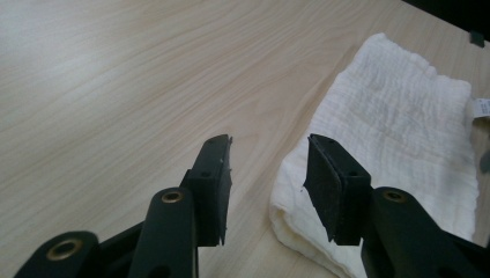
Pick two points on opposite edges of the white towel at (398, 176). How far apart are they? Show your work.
Actual span ≈ 14.4 cm
Opposite edges: (310, 125), (474, 220)
Apparent span = √((474 - 310)² + (220 - 125)²) = 190 px
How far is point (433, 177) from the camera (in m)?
0.213
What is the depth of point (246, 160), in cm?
18.7
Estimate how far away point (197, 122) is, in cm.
19.9
